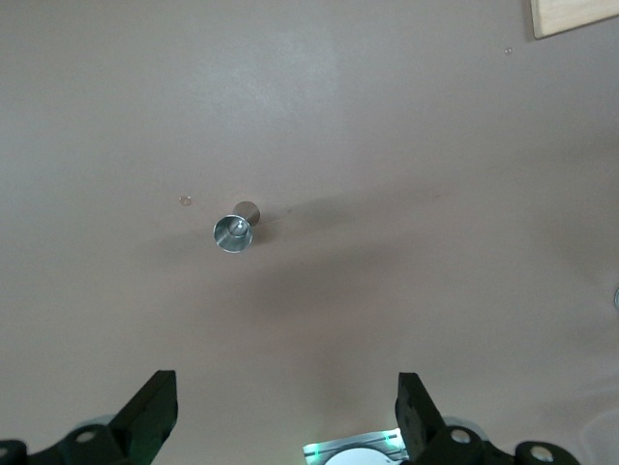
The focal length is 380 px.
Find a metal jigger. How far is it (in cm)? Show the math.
Position in the image: (233, 232)
Edges: (227, 215), (251, 239)
Size in the image = sqrt((251 - 227)^2 + (239 - 215)^2) = 34 px
True size: about 4.2 cm
Depth = focal length * true size / size in the image = 380 * 4.2 / 34 = 46.9 cm
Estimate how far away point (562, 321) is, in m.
0.639
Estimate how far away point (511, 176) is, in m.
0.570
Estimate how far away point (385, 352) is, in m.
0.644
